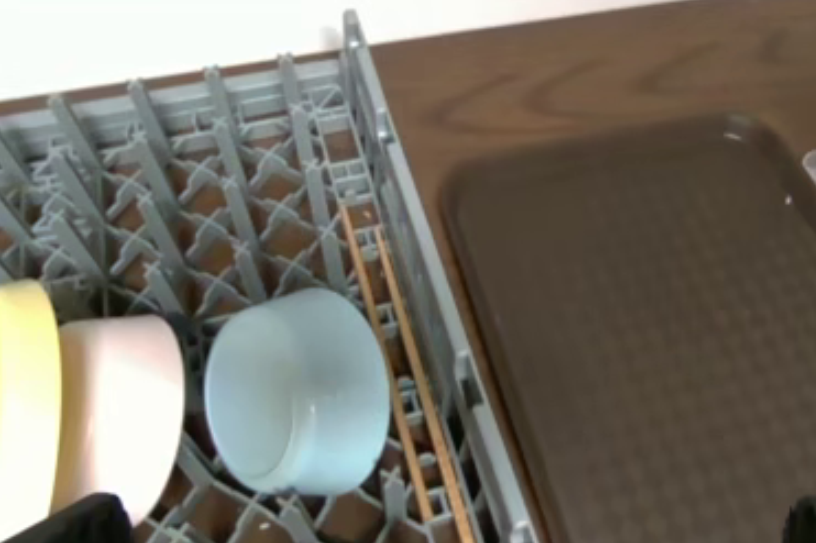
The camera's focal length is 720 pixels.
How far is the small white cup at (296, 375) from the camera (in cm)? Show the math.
True span ≈ 10.3 cm
Edges: (296, 293), (296, 491)
Apparent span = 491 − 293 = 198 px
Distance from the camera = focal length × true span / apparent span = 720 × 10.3 / 198 = 37.5 cm
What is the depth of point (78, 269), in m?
0.506
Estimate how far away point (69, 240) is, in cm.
49.0
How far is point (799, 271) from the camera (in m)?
0.544
